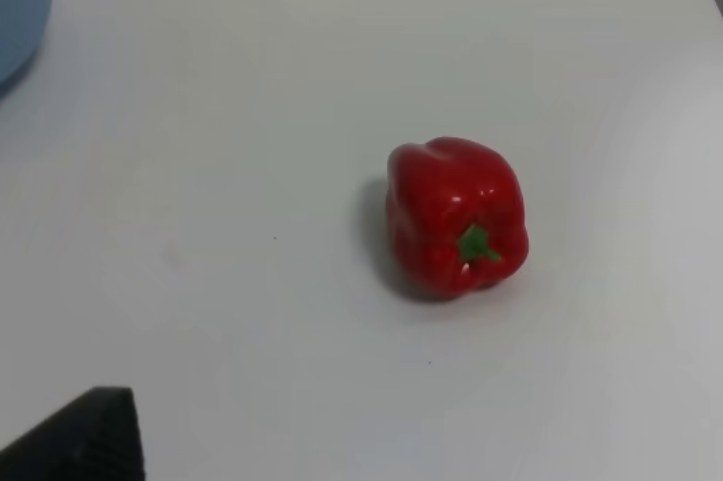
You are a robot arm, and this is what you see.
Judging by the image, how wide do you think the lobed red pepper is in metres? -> The lobed red pepper: about 0.073 m.
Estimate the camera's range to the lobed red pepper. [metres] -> It's 0.420 m away.
